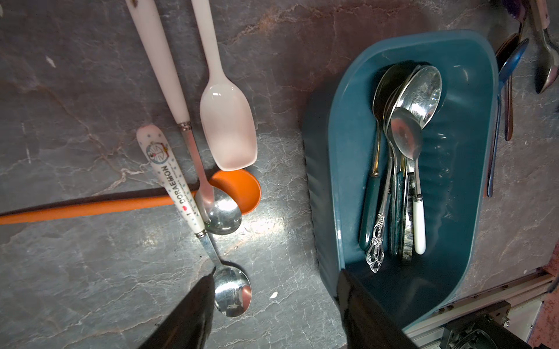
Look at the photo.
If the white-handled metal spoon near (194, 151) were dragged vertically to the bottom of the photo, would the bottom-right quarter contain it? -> no
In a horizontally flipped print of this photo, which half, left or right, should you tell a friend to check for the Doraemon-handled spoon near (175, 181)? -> right
